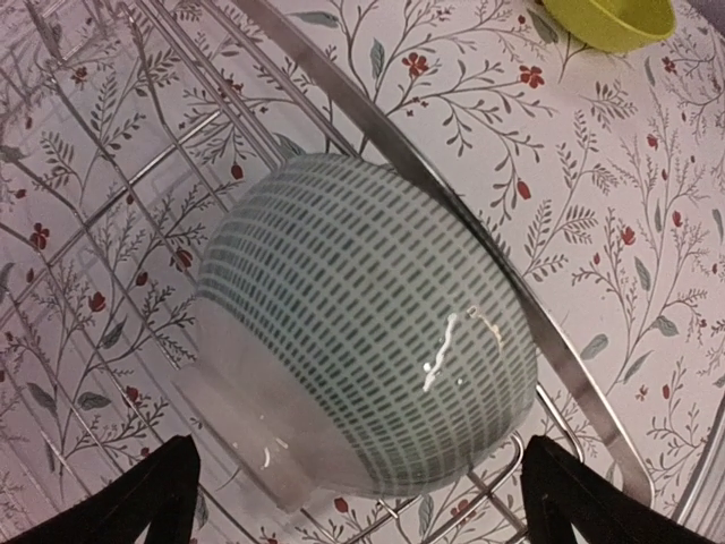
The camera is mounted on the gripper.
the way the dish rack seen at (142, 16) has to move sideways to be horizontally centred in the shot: right.
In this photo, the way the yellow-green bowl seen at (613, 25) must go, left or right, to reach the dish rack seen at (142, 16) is left.
